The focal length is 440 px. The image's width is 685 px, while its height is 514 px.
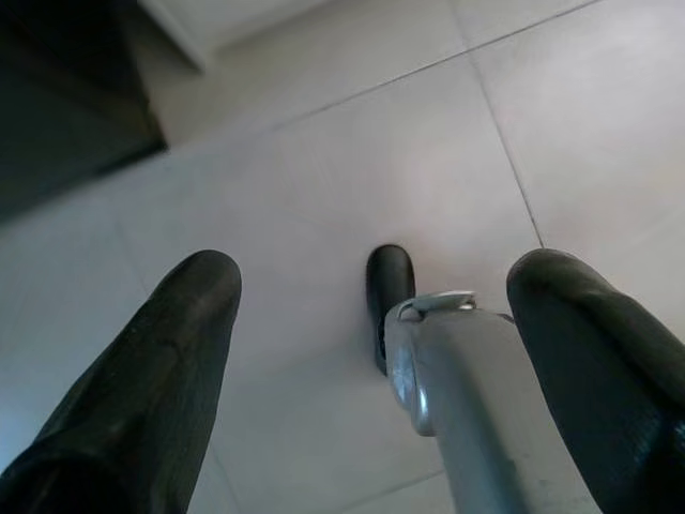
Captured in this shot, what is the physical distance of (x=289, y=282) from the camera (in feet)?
2.084

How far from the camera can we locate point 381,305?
0.598 m

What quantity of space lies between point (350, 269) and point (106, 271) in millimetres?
360

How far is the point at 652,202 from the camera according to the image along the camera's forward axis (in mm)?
624

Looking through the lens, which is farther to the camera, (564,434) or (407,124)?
(407,124)

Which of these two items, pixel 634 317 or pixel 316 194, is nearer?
pixel 634 317

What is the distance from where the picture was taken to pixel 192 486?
0.076m

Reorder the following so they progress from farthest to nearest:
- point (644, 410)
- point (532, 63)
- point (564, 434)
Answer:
point (532, 63)
point (564, 434)
point (644, 410)

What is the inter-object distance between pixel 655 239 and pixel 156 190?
728mm

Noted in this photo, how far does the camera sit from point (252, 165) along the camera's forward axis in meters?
0.627

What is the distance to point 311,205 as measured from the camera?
0.628 m

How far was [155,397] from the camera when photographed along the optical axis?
2.31 inches

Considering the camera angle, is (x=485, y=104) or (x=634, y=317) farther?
(x=485, y=104)

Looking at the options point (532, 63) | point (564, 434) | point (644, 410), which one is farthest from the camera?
point (532, 63)

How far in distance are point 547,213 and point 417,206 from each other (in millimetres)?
187

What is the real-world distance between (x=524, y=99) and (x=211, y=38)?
0.431 meters

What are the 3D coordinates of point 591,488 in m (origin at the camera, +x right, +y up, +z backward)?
(0.042, -0.040, -0.075)

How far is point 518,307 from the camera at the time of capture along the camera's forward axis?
0.329ft

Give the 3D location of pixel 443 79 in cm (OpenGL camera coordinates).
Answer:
(13.8, 24.9, -61.4)

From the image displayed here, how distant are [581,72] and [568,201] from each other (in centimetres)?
18.3

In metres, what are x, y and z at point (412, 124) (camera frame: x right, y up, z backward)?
(0.094, 0.186, -0.618)

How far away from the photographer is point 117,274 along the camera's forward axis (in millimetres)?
642

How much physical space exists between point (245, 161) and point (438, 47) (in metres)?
0.316
